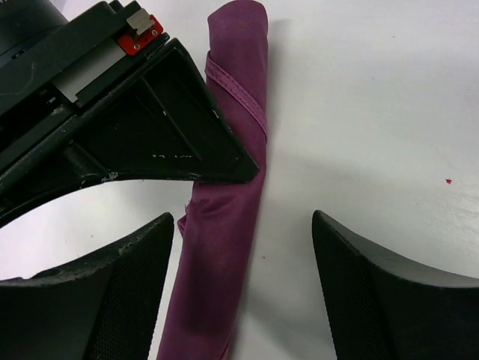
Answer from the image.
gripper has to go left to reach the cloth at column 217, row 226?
yes
